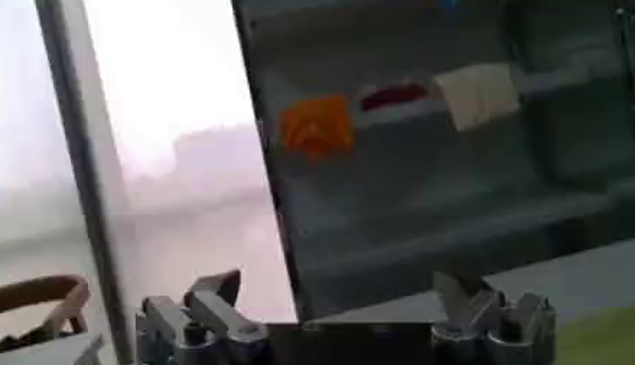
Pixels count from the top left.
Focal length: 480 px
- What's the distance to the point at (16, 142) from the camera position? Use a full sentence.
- From the viewpoint of this photo, the point at (16, 142) is 174cm away.
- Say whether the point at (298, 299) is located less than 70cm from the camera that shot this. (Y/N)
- N.
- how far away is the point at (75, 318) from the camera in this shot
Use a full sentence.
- The camera is separated from the point at (75, 318) by 147cm.
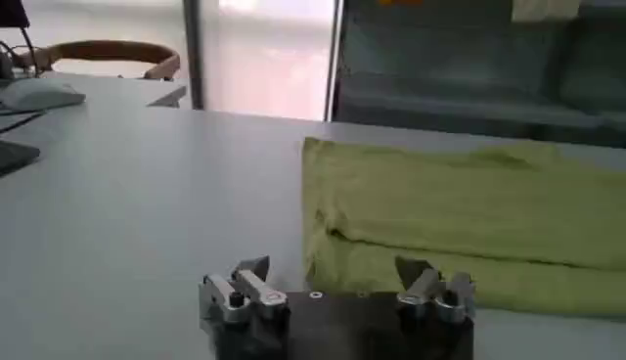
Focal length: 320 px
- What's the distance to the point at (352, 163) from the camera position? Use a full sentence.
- From the viewpoint of this photo, the point at (352, 163) is 42cm away.
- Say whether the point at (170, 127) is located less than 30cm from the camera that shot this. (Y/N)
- N.
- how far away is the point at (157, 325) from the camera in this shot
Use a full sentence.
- The camera is separated from the point at (157, 325) by 19cm.
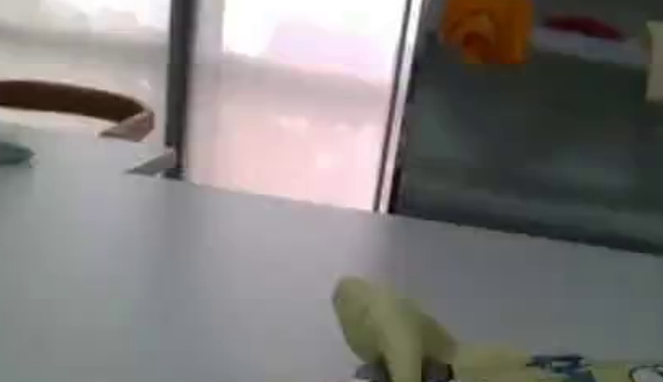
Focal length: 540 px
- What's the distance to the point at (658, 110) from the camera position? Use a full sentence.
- From the viewpoint of this photo, the point at (658, 110) is 146cm away.
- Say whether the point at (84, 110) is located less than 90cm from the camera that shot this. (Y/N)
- N.
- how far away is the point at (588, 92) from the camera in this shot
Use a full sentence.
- The camera is separated from the point at (588, 92) by 146cm.
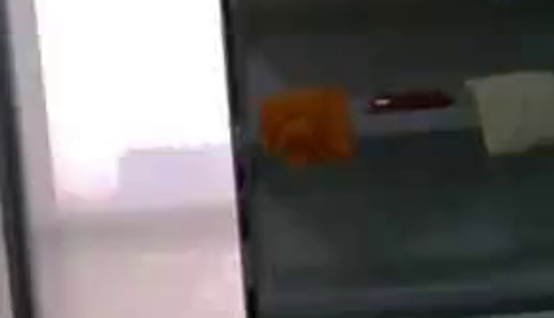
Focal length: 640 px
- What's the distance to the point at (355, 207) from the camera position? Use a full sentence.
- From the viewpoint of this photo, the point at (355, 207) is 166cm away.
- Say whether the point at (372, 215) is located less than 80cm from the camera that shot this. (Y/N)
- N.
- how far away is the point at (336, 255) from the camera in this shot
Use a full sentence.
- The camera is separated from the point at (336, 255) by 165cm.
